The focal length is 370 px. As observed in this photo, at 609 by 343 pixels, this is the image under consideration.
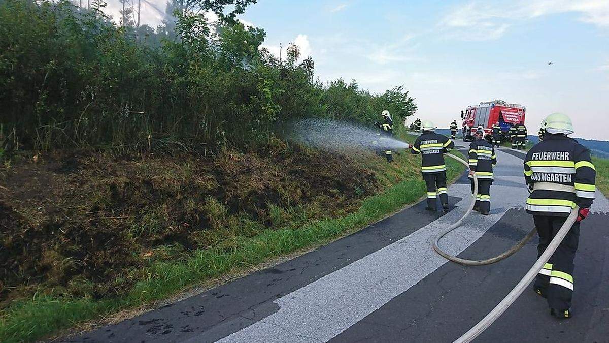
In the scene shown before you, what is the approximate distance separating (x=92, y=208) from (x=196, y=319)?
83.7 inches

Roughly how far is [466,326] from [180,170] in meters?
4.47

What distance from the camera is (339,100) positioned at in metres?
12.9

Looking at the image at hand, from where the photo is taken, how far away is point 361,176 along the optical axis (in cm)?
895

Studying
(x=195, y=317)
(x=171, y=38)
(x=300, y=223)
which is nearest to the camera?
(x=195, y=317)

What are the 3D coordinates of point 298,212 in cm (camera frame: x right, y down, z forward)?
(-11, 71, 648)

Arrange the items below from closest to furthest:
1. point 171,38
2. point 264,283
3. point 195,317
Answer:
point 195,317, point 264,283, point 171,38

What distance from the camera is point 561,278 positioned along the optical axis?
3447mm

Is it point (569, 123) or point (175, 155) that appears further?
point (175, 155)

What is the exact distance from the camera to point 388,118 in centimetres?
1366

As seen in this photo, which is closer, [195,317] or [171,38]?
[195,317]

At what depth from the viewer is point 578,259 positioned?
15.5ft

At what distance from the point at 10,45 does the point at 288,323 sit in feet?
15.2

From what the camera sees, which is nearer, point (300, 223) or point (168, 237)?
point (168, 237)

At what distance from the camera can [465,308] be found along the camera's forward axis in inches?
137

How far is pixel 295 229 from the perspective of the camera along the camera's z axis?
578 centimetres

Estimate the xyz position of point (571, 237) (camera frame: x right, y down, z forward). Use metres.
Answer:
(2.58, 0.64, 3.56)

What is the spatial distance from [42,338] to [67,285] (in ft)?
2.35

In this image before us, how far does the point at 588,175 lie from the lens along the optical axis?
3.48 metres

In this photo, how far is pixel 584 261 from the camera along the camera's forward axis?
15.3 ft

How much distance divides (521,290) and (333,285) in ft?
5.76

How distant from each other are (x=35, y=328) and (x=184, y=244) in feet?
6.44

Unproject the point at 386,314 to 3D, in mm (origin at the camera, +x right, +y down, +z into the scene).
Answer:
(753, 1301, 3367)
